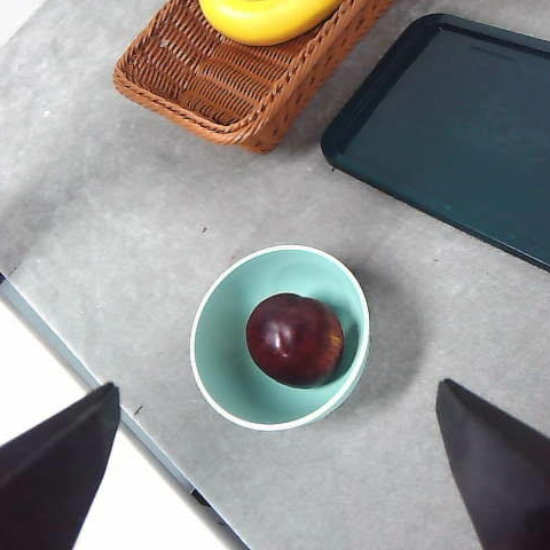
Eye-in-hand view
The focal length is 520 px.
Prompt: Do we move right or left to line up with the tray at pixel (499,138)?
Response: right

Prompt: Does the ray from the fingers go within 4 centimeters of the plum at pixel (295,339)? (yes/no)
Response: no

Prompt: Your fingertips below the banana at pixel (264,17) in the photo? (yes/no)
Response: yes

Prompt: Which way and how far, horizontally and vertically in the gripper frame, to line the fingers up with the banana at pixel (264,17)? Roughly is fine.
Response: 1 centimeter to the left, 12 centimeters up

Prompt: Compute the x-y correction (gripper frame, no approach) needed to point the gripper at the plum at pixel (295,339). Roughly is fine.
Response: 1 centimeter to the right, 8 centimeters down

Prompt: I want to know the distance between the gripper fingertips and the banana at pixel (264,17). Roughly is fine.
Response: 42 centimeters

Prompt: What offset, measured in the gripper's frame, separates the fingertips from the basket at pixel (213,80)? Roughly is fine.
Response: 6 centimeters to the left, 6 centimeters up, 44 centimeters forward

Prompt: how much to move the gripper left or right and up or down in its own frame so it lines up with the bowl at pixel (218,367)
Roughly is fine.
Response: 4 centimeters to the left, 11 centimeters down

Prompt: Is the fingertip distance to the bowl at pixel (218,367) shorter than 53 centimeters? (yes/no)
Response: yes

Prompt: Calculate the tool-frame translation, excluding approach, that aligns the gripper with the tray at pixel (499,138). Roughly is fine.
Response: 16 centimeters to the right, 3 centimeters up

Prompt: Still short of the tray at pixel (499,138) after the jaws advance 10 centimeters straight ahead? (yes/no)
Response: yes

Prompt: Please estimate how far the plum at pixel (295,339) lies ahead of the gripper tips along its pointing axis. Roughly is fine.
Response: 17 centimeters

